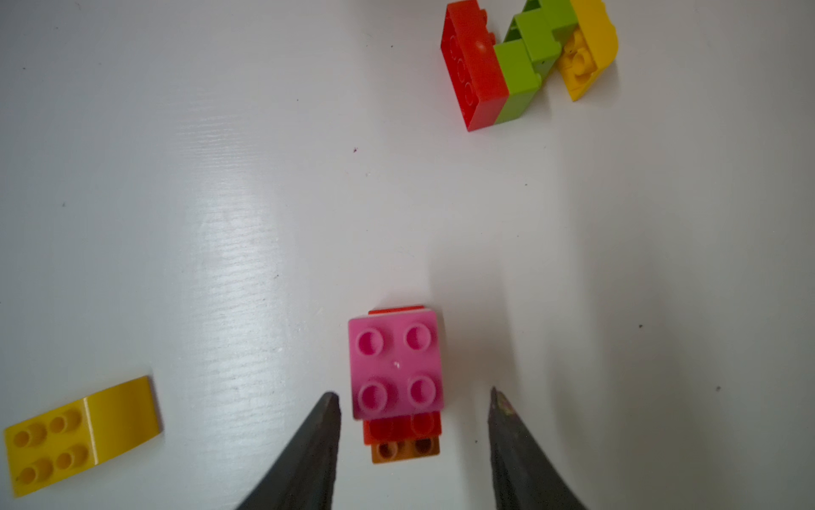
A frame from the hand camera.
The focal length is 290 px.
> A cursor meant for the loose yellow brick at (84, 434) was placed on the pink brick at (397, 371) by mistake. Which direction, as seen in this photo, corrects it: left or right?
left
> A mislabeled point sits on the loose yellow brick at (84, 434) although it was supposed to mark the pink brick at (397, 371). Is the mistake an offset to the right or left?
left
